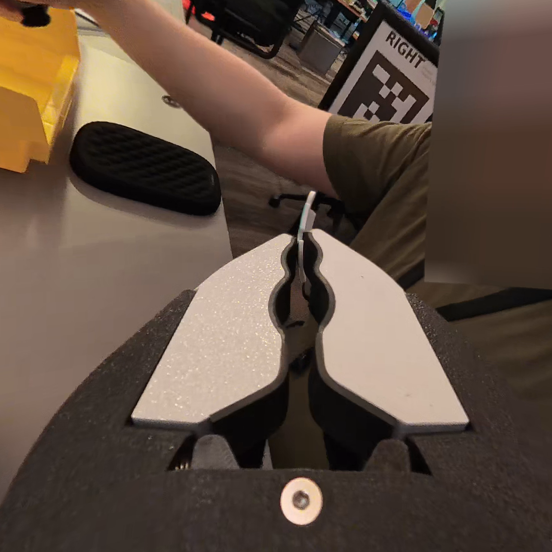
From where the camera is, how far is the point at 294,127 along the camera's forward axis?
42.4 cm

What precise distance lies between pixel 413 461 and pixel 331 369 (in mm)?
22

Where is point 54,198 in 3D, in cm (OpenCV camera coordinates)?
(-23.1, -8.4, 38.6)

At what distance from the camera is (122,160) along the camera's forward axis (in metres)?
0.442

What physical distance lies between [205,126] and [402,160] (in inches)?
9.63

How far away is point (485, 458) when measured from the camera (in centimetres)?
5.7

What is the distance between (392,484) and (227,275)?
0.221 feet

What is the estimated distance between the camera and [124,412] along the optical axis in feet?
0.226

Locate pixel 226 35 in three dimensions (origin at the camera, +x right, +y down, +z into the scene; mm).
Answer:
(-245, -1271, 1790)

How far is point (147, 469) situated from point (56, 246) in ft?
1.173

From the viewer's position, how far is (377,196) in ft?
1.357

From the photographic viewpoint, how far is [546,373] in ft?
0.744

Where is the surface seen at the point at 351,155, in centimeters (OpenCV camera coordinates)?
(9.4, -14.7, 40.7)

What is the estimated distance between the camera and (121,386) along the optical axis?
7.4 centimetres

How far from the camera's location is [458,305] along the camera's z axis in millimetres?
294

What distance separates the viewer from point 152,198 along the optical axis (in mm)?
445
